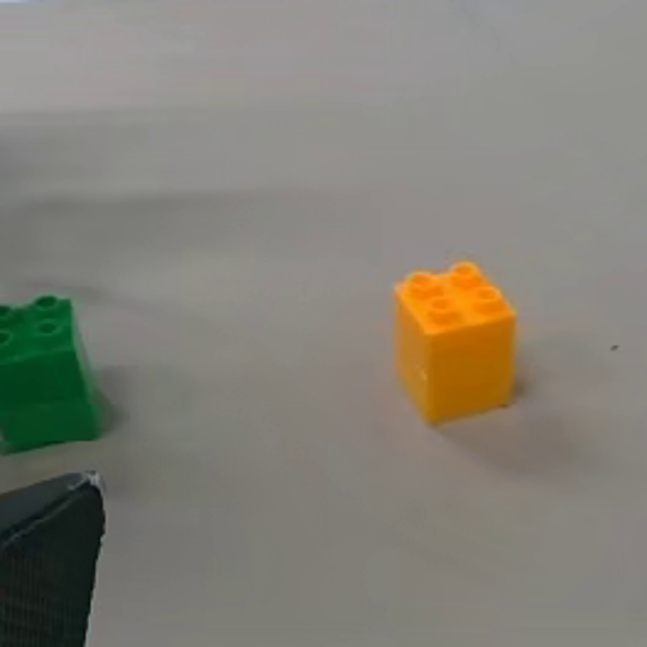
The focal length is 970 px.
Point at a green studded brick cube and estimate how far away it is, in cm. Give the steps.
Position in the image: (33, 371)
Opposite edges: (16, 308), (55, 442)
Apparent span = √((55 - 16)² + (442 - 308)²) = 140 px
Actual span ≈ 4.4 cm
Depth = focal length · actual span / apparent span = 970 · 4.4 / 140 = 30.5 cm
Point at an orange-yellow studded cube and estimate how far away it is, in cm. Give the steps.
Position in the image: (452, 314)
Opposite edges: (455, 265), (455, 417)
Apparent span = 417 - 265 = 152 px
Actual span ≈ 4.7 cm
Depth = focal length · actual span / apparent span = 970 · 4.7 / 152 = 30.0 cm
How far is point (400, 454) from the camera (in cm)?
27.2
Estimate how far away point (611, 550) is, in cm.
24.3
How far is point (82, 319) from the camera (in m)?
0.334
